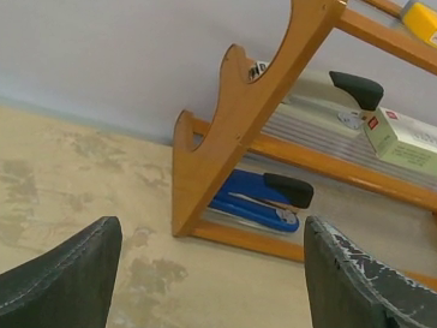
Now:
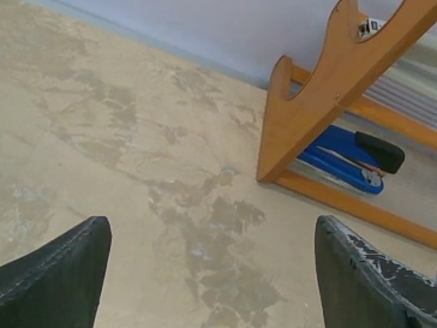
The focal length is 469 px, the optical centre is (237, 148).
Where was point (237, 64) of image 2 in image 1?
[138, 124]
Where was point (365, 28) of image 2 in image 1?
[255, 71]
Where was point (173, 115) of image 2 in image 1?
[77, 182]
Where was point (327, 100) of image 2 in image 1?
[229, 142]
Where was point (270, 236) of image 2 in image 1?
[195, 290]
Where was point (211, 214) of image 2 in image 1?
[130, 278]
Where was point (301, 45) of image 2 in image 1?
[199, 98]
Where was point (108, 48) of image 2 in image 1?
out of view
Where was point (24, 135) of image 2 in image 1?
out of view
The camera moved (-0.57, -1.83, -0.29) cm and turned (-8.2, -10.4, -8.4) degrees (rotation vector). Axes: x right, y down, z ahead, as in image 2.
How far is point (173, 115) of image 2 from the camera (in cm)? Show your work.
In image 1: (77, 182)
Lens distortion: small
Without the rotation = (77, 182) rotated by (8.2, 10.4, 8.4) degrees = (169, 98)
Shift in y = 98 − 115 = -17 px
Pixels from centre = 98 − 148 = -50 px
Depth = (focal length × move down − pixels from centre × move ahead) / shift = (469 × (-1.83) − (-50) × (-0.29)) / (-17) = (-858.27 − 14.5) / (-17) = -872.77 / (-17) = 51.3 cm
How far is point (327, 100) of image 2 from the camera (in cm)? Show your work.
In image 1: (229, 142)
Lens distortion: small
Without the rotation = (229, 142) rotated by (8.2, 10.4, 8.4) degrees = (321, 79)
Shift in y = 79 − 100 = -21 px
Pixels from centre = 79 − 148 = -69 px
Depth = (focal length × move down − pixels from centre × move ahead) / shift = (469 × (-1.83) − (-69) × (-0.29)) / (-21) = (-858.27 − 20.01) / (-21) = -878.28 / (-21) = 41.8 cm
